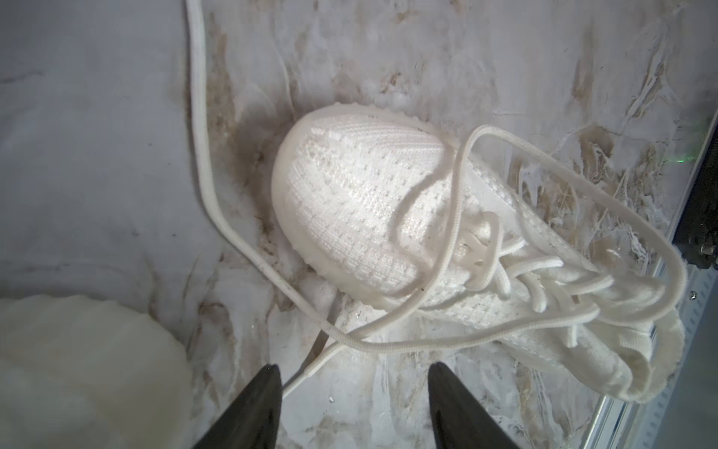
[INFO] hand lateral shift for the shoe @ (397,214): Right: 0.018 metres.
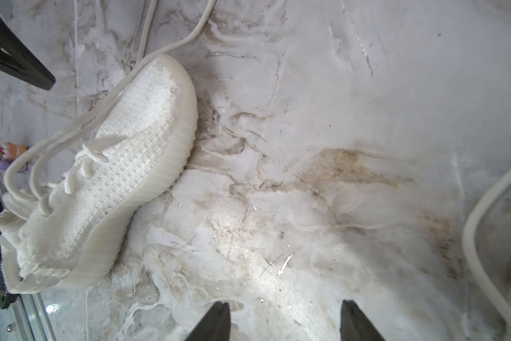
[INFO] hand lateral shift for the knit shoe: Left: 0.181 metres.
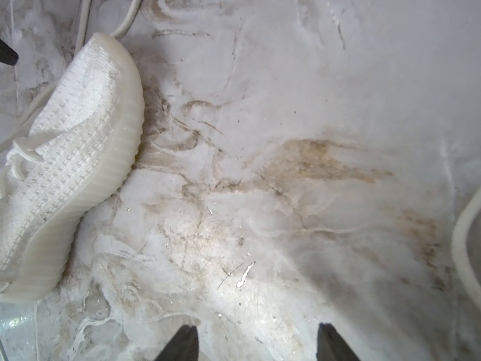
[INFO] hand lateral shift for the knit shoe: Left: 0.189 metres.
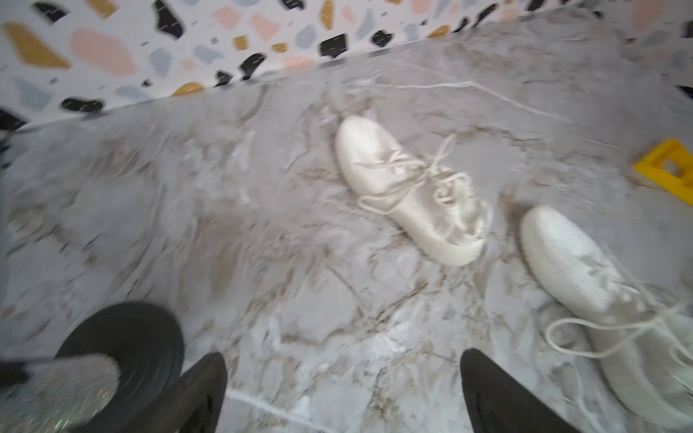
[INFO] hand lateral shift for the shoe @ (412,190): Right: 0.082 metres.
